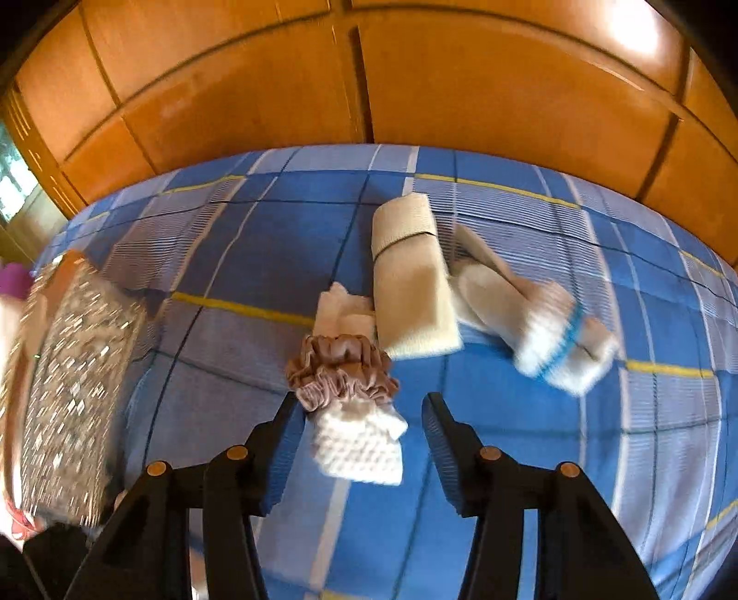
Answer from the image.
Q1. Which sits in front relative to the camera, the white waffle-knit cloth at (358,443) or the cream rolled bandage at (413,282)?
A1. white waffle-knit cloth

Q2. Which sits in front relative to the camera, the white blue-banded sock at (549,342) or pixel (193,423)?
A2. white blue-banded sock at (549,342)

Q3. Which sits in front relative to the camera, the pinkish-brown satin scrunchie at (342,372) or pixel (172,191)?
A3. pinkish-brown satin scrunchie at (342,372)

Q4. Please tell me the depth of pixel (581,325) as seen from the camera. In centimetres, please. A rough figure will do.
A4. 10

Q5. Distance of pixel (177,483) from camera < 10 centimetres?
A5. yes

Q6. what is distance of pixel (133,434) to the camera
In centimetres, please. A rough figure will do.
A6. 14

